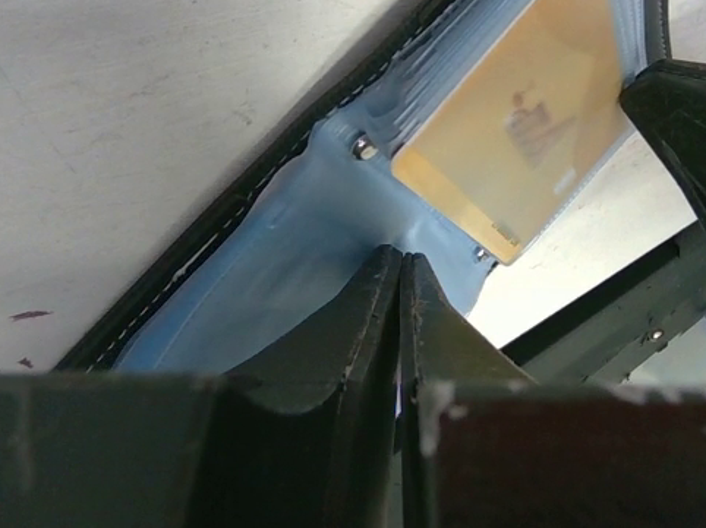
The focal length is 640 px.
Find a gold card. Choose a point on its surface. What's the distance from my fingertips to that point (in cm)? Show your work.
Where the fingertips would meet: at (400, 262), depth ≈ 14.9 cm
Gold card: at (501, 154), depth ≈ 14.3 cm
Ahead = object depth - fingertip depth = 14.3 - 14.9 = -0.6 cm
Right of the fingertips ≈ 2.3 cm
Down from the fingertips ≈ -2.5 cm
Distance = √(ahead² + right² + down²) = √((-0.6)² + 2.3² + (-2.5)²) = 3.4 cm
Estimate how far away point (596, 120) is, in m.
0.17
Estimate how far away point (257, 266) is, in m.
0.12
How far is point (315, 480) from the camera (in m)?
0.05
